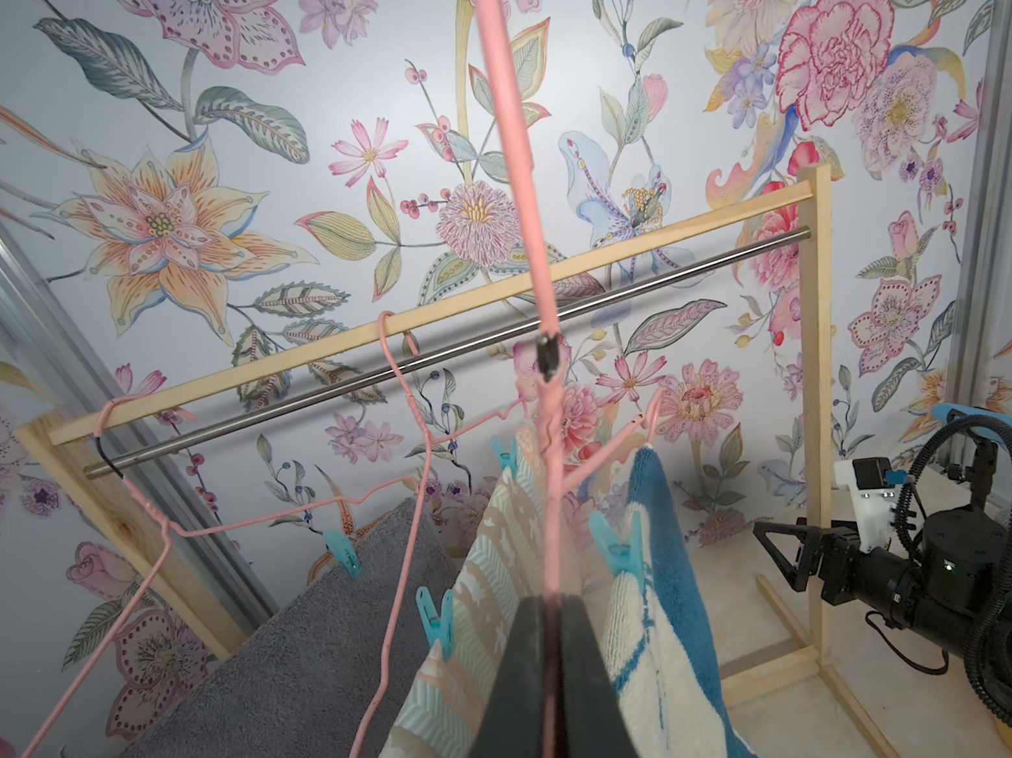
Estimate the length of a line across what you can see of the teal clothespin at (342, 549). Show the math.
Real span: about 5.5 cm
Edge pixels: (329, 530), (359, 574)
Apparent span = sqrt((359 - 329)^2 + (574 - 530)^2) = 53 px
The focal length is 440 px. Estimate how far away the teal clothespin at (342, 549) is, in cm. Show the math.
Distance from the camera = focal length * real span / apparent span = 440 * 5.5 / 53 = 45.7 cm
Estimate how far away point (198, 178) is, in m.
0.461
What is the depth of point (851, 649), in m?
0.596
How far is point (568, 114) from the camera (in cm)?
51.5
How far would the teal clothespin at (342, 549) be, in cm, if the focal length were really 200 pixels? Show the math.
Distance from the camera = focal length * real span / apparent span = 200 * 5.5 / 53 = 20.8 cm
